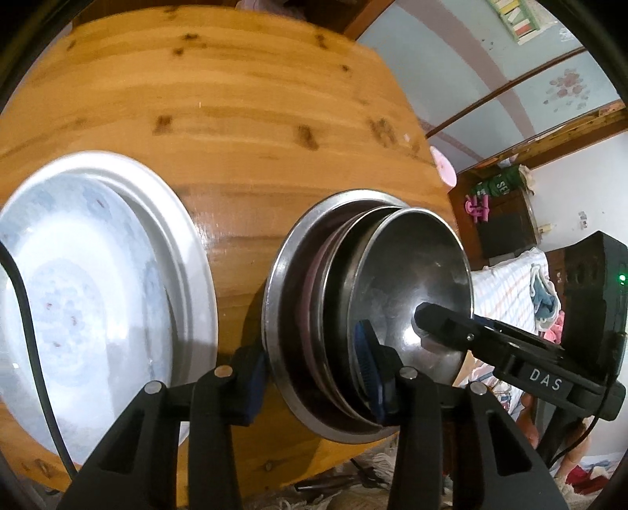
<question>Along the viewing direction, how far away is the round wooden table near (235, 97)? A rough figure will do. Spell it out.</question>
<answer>Seven inches</answer>
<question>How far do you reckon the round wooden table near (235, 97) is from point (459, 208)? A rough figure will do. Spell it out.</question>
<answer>Eighty inches</answer>
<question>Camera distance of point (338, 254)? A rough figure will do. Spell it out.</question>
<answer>Four inches</answer>
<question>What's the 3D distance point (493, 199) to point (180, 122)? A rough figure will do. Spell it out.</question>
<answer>Ninety-six inches</answer>
